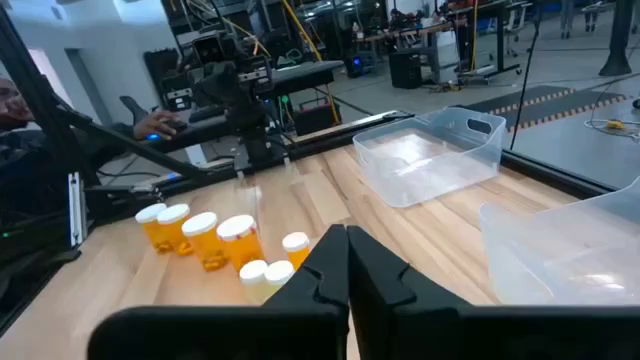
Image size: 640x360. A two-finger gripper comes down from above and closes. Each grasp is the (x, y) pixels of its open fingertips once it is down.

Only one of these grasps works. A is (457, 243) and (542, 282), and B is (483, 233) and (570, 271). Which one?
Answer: A

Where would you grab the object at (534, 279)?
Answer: [[467, 274], [531, 255]]

